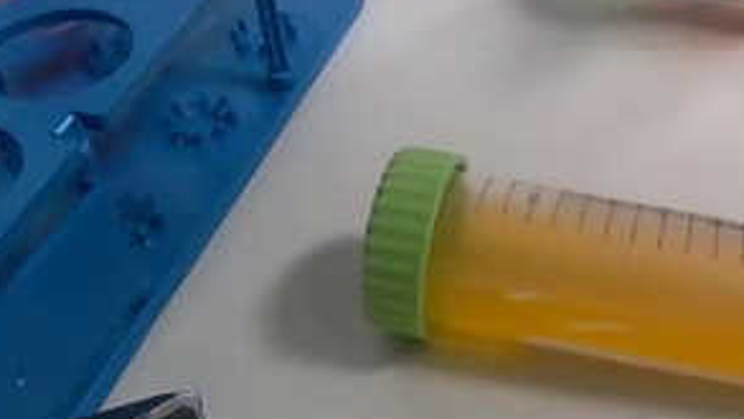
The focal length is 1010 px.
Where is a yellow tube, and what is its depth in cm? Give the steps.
Pixel: (481, 265)
Opposite edges: (688, 375), (721, 221)
Span in the image = sqrt((721 - 688)^2 + (375 - 221)^2) = 157 px
Physical span: about 2.7 cm
Distance from the camera = focal length * physical span / span in the image = 1010 * 2.7 / 157 = 17.4 cm
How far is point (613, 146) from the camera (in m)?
0.22
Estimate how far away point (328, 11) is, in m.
0.26
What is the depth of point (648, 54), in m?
0.24
